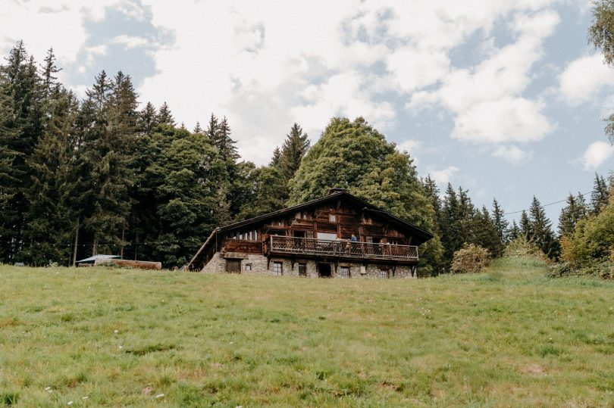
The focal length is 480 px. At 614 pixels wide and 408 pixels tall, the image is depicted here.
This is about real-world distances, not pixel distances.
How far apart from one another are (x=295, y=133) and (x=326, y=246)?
34.3 m

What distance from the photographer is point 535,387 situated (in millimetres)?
9094

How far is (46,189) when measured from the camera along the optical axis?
40.0 m

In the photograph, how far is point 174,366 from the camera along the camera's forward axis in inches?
372

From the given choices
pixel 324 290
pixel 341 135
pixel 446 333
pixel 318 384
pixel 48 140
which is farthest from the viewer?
pixel 341 135

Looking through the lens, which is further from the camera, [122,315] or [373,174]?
[373,174]

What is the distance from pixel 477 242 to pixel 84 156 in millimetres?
49861

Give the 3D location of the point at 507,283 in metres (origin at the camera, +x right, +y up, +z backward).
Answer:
(9.71, -3.85, -23.42)

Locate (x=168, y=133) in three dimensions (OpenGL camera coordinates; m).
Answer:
(-16.67, 8.50, -58.31)

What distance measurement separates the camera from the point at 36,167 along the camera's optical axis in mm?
40406

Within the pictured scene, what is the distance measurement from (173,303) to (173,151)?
135 ft

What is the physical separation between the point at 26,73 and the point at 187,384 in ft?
154

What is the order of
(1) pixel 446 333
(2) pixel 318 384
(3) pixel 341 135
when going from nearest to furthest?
1. (2) pixel 318 384
2. (1) pixel 446 333
3. (3) pixel 341 135

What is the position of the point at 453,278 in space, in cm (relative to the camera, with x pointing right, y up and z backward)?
(825, -418, -2722)

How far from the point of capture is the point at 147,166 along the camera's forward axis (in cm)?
5509

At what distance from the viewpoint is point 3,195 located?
39.4m

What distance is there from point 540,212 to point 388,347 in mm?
75201

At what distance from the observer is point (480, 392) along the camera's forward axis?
8.94 meters

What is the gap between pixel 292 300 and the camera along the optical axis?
18.1 m

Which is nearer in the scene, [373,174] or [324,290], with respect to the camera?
[324,290]

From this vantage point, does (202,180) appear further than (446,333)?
Yes

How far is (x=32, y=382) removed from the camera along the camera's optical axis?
27.6 ft

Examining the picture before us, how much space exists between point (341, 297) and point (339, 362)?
9232 mm
